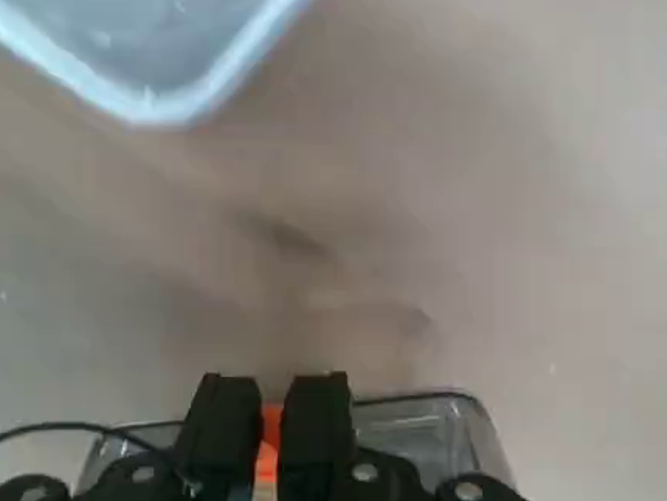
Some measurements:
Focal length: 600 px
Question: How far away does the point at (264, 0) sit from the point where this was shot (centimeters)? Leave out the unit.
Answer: 17.2

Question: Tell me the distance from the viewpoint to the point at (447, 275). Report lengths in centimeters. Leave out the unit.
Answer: 23.3

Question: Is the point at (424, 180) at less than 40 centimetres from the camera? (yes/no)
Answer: Yes.

